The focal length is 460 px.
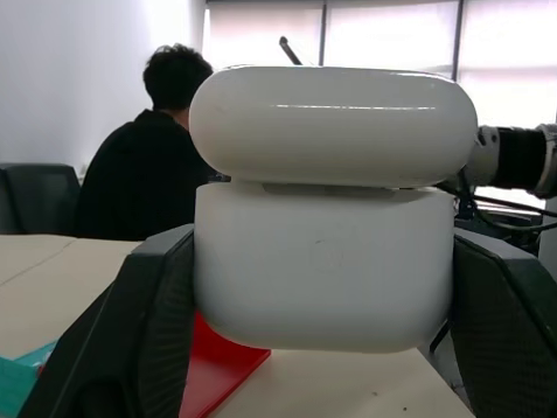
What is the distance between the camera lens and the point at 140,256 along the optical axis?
7.9cm

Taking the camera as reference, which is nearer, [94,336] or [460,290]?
[94,336]

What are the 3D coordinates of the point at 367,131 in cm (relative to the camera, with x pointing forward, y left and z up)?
(7.7, -1.5, 1.3)

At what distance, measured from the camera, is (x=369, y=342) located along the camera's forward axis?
8.4 centimetres

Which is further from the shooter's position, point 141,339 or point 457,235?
point 457,235

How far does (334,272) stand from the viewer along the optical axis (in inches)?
3.27

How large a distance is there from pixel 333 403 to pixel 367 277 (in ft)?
0.912

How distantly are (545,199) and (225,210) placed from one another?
0.411m

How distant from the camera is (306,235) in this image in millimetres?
84

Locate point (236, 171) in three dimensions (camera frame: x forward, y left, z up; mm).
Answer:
(85, 8, 7)

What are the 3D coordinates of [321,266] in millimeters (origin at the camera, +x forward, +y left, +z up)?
(83, -8, -11)

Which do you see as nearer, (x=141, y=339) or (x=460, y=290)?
(x=141, y=339)

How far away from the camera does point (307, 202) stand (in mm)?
85

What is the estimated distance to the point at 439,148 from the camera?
0.256 ft

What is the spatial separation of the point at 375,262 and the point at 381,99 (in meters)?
0.028

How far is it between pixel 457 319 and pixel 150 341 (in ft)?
0.190

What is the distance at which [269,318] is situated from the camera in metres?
0.085

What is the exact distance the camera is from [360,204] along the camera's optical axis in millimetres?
84

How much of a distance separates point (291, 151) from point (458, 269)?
40mm

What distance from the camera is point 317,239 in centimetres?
8.4
